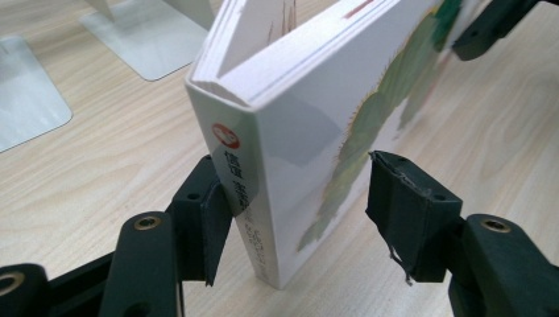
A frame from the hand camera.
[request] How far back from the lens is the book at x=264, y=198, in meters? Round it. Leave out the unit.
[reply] 0.07
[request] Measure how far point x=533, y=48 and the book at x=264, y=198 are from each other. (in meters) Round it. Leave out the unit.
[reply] 0.38
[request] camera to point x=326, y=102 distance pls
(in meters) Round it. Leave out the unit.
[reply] 0.07
